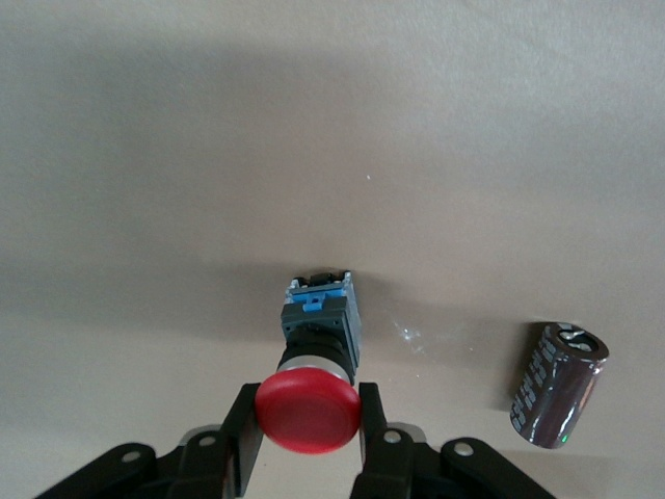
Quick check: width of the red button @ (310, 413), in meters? Roughly 0.036 m.
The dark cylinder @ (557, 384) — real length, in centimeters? Roughly 6.6 cm.
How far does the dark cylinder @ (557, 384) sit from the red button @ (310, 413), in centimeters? Roughly 13.3 cm.
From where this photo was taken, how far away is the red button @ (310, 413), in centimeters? Roughly 13.5 cm.
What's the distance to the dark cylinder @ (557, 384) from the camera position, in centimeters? Roughly 19.7 cm.
